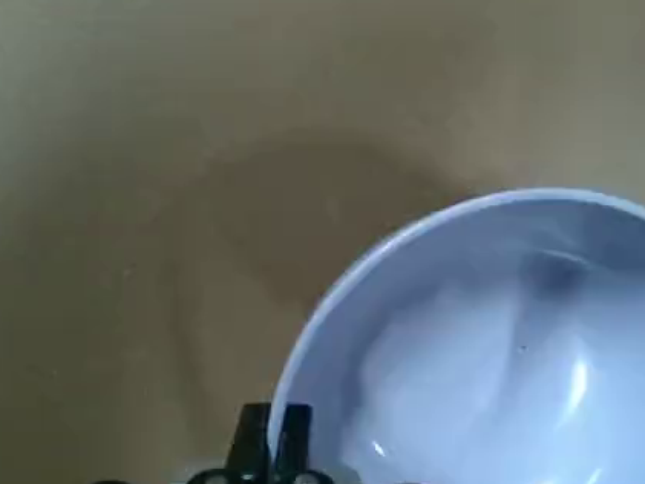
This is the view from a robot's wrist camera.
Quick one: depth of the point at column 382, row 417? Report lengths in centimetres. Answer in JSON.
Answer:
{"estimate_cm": 17.6}
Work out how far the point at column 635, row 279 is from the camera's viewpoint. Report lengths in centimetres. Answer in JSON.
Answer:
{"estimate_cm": 15.6}
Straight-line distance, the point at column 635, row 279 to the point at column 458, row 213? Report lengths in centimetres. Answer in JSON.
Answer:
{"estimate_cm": 6.0}
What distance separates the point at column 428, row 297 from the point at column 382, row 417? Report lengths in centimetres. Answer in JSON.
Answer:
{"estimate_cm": 3.9}
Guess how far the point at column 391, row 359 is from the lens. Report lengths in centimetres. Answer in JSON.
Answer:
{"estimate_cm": 17.4}
